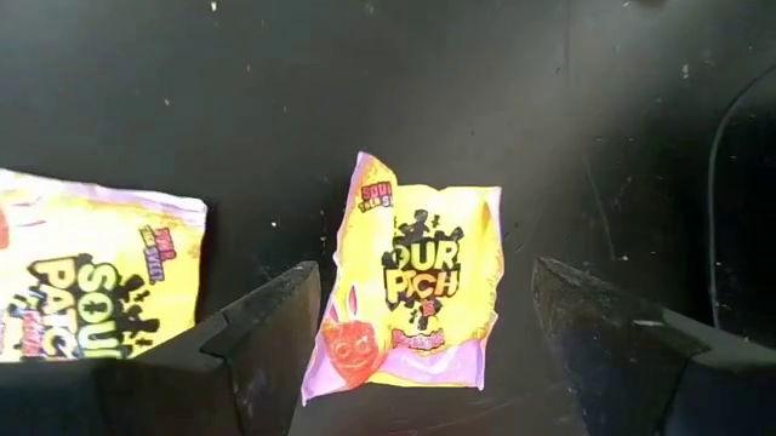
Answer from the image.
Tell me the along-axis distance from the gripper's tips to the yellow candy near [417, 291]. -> 1.8 cm
